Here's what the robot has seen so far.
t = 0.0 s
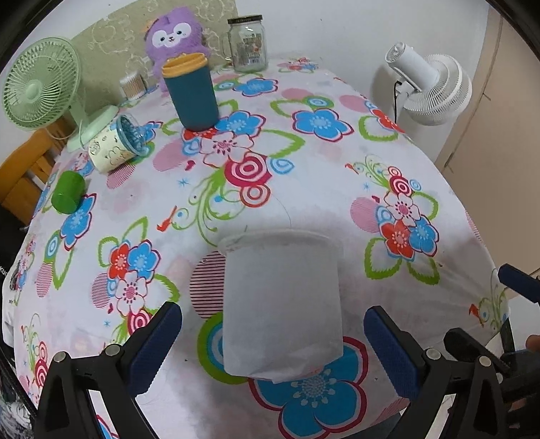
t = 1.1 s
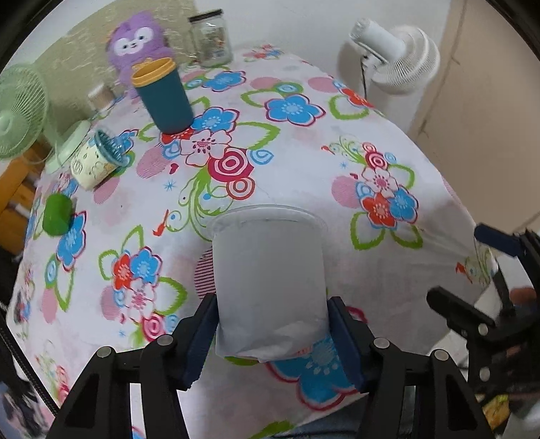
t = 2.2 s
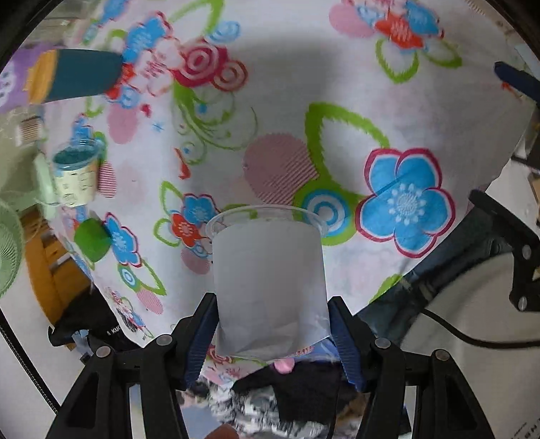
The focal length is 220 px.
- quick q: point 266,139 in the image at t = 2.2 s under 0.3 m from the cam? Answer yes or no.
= yes
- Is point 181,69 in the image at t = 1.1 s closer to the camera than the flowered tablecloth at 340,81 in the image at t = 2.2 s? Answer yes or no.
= no
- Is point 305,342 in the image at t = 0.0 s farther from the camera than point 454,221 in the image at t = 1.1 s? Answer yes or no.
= no
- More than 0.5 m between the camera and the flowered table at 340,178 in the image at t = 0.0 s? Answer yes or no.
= no
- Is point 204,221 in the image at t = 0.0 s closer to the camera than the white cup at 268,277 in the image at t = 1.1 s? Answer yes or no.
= no
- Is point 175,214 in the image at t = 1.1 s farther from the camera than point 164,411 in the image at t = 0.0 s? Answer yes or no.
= yes
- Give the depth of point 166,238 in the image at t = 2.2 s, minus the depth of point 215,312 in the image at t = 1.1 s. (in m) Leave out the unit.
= 0.130
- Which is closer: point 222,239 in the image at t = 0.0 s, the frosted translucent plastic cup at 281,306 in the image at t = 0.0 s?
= frosted translucent plastic cup at 281,306 in the image at t = 0.0 s
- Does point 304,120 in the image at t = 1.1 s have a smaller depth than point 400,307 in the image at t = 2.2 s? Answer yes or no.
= yes
